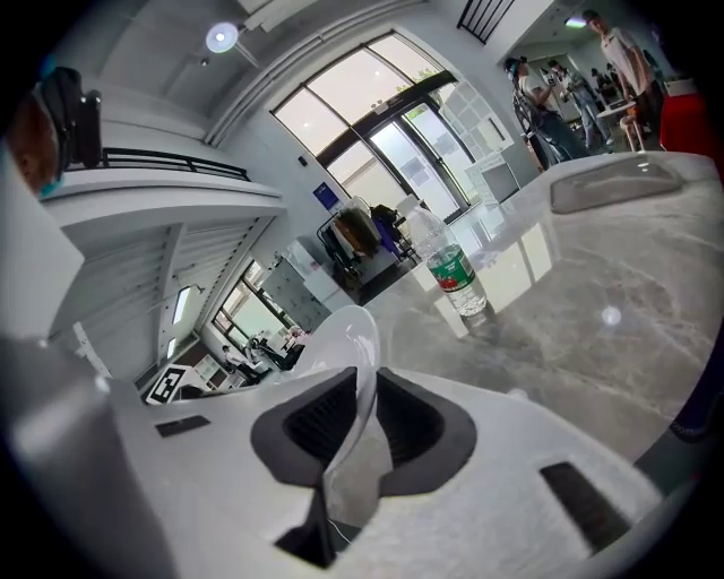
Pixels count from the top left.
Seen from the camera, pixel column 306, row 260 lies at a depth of 292.9 cm.
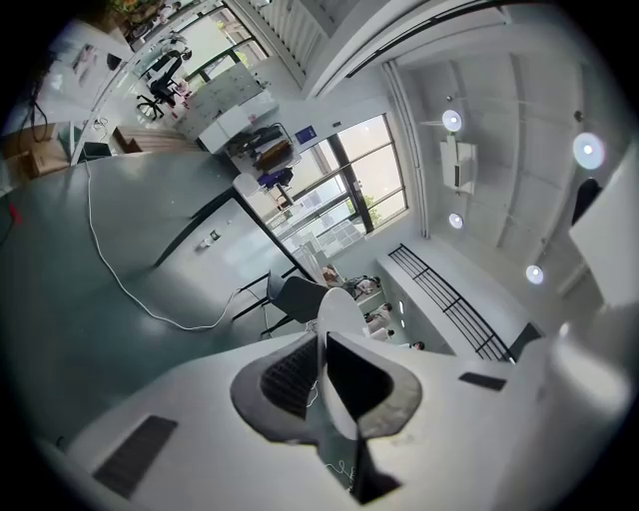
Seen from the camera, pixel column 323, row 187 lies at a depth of 426.2 cm.
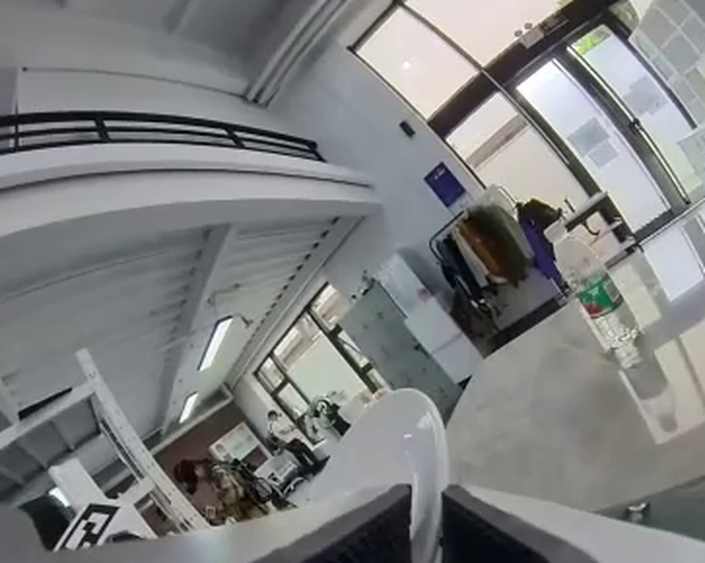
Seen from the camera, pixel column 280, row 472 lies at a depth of 539.5 cm.
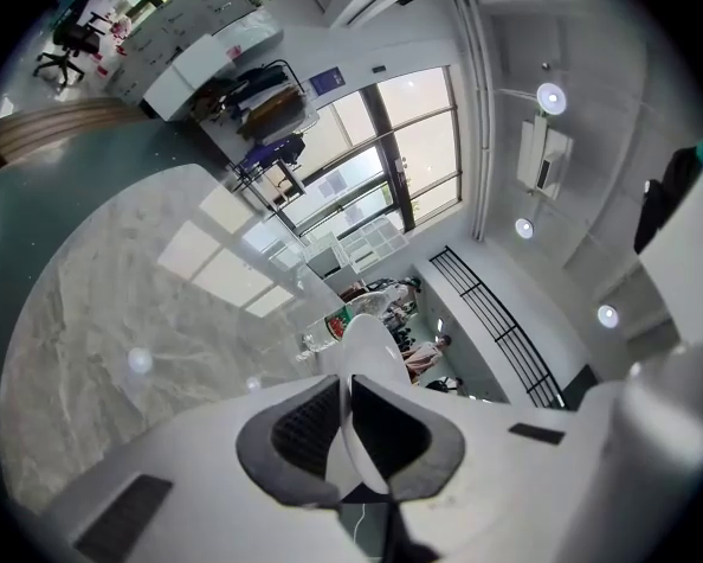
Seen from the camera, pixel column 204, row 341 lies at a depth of 16.4 cm.
